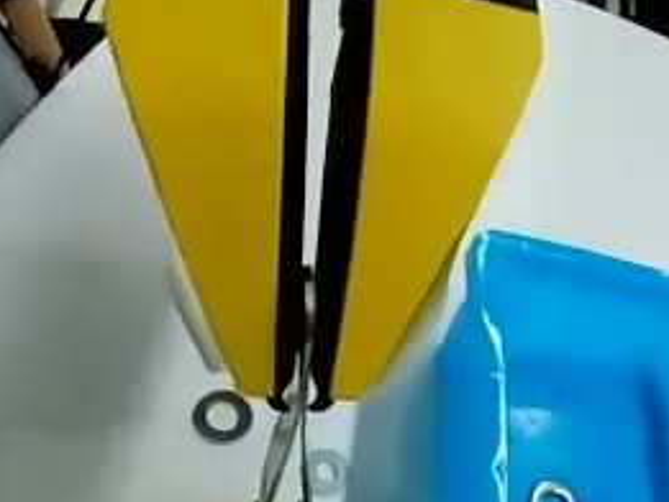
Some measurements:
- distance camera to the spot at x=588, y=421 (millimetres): 187
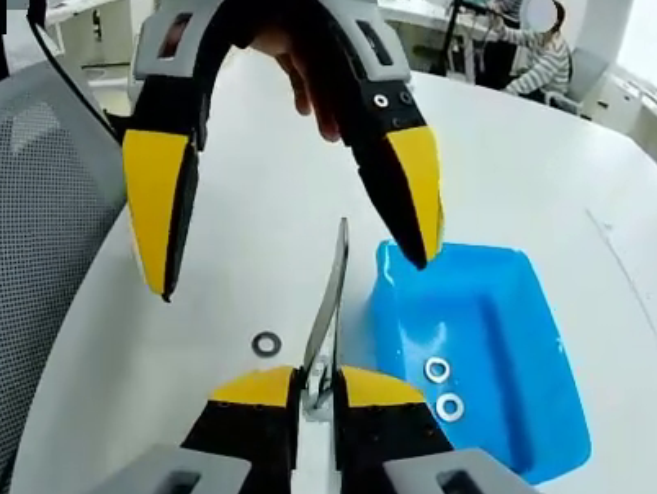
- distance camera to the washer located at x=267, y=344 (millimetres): 222
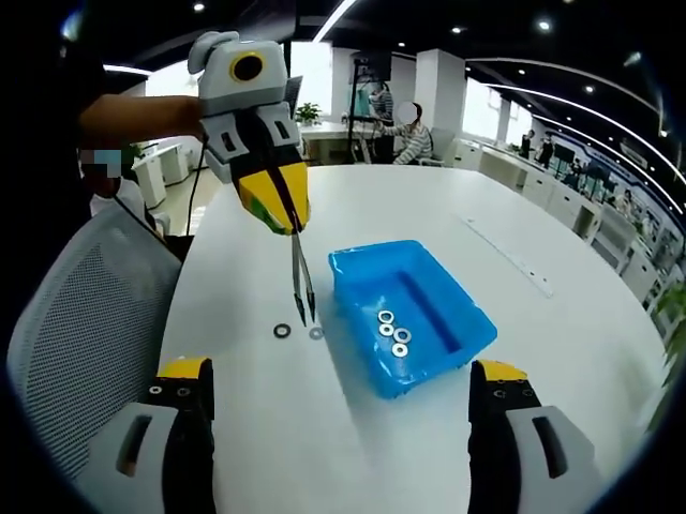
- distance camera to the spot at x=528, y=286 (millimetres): 299
